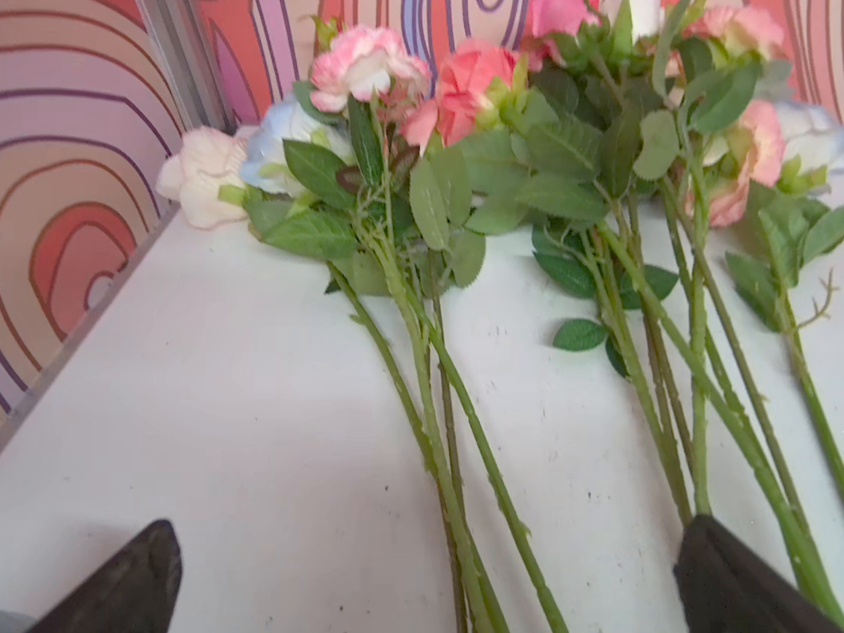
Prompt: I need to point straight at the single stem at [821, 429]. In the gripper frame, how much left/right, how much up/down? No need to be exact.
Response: 19 centimetres right, then 8 centimetres down

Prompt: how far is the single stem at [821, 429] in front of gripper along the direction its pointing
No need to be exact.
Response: 11 centimetres

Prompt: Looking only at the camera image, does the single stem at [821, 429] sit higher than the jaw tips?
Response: yes

